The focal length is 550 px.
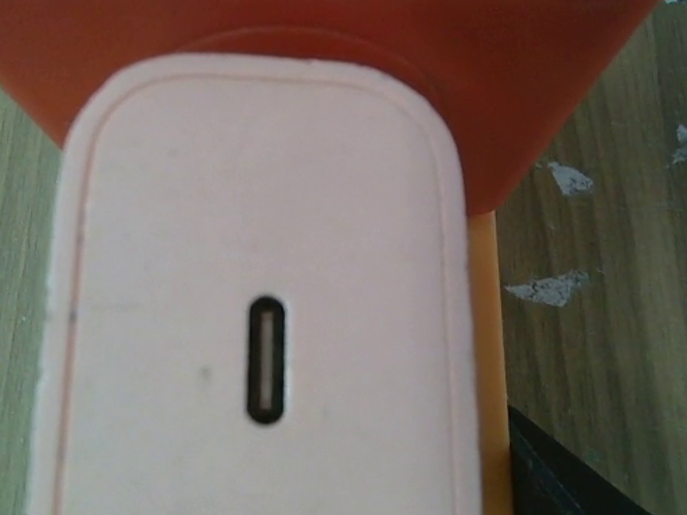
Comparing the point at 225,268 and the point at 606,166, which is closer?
the point at 225,268

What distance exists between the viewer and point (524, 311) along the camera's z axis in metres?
0.112

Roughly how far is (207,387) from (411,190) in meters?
0.029

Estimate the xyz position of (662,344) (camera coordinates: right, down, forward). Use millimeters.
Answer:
(62, 17, 107)

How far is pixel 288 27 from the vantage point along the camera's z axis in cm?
5.9

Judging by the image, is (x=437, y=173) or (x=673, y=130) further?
(x=673, y=130)

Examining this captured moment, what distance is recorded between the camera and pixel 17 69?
0.210 feet

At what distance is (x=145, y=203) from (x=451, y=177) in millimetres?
33

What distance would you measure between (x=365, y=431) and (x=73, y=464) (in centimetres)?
2.8

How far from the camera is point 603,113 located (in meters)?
0.119

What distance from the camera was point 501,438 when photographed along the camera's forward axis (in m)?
0.079

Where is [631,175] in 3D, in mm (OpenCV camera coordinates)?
(60, -17, 115)

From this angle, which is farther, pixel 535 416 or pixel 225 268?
pixel 535 416

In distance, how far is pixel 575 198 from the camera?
0.115 m

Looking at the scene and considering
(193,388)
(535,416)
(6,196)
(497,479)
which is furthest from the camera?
(6,196)

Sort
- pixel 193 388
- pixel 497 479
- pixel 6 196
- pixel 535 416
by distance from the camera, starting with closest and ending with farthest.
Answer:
pixel 193 388 < pixel 497 479 < pixel 535 416 < pixel 6 196

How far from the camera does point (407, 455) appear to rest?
0.053 meters

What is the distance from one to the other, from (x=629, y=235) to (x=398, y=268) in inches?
3.03

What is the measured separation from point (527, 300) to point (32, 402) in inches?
4.30

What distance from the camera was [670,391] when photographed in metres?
0.105

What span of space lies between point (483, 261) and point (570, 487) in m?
0.036

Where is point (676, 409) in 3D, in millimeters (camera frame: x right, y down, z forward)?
(63, 29, 104)

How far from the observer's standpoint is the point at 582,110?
12.0 centimetres
